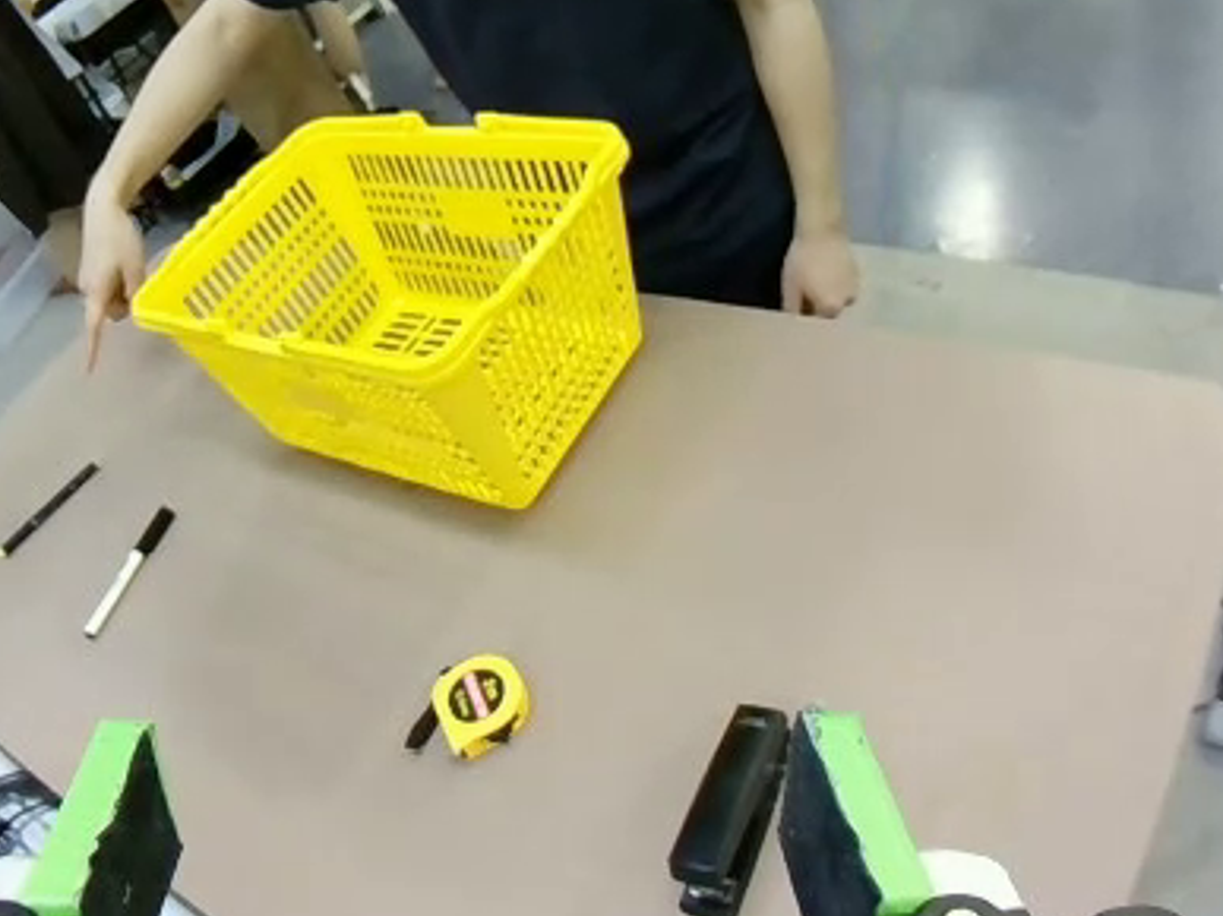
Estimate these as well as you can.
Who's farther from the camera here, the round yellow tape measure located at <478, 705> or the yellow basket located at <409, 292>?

yellow basket

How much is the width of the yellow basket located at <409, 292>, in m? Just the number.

0.372

